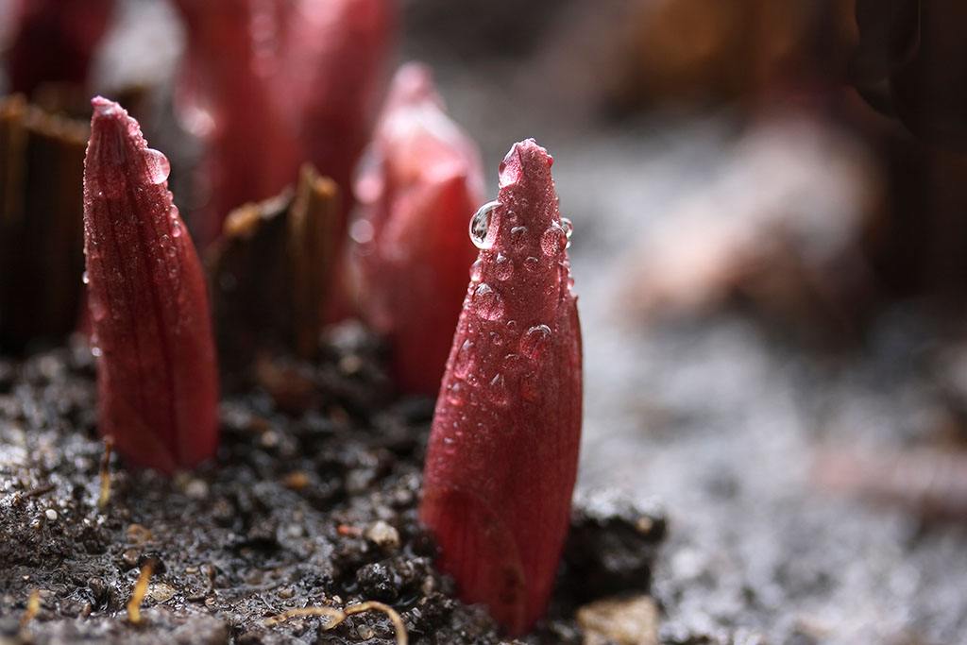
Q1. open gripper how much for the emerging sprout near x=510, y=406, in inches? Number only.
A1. 0.5

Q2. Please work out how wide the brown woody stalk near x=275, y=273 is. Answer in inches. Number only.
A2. 0.5

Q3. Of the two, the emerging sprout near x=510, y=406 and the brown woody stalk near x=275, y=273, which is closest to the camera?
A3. emerging sprout

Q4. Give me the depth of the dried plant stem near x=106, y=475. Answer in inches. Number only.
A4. 5.2

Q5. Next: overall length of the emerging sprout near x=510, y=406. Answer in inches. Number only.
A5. 1.6

